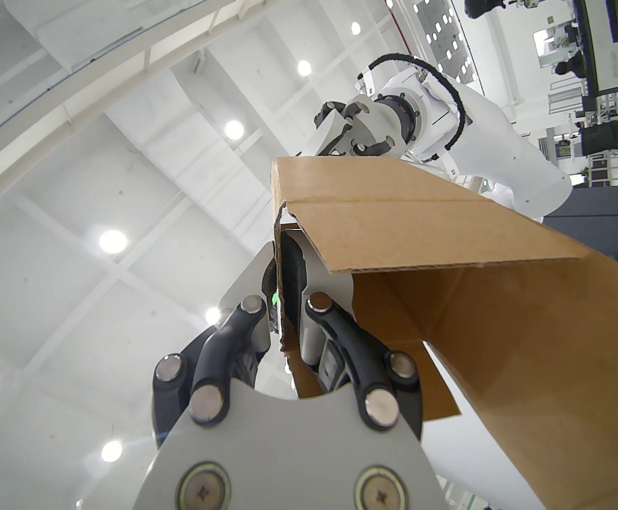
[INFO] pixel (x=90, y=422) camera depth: 3.07 metres.
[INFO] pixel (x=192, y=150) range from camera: 3.37 metres.
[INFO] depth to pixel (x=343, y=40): 5.27 metres.
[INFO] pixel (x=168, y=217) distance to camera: 3.39 metres.
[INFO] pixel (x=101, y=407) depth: 3.13 metres.
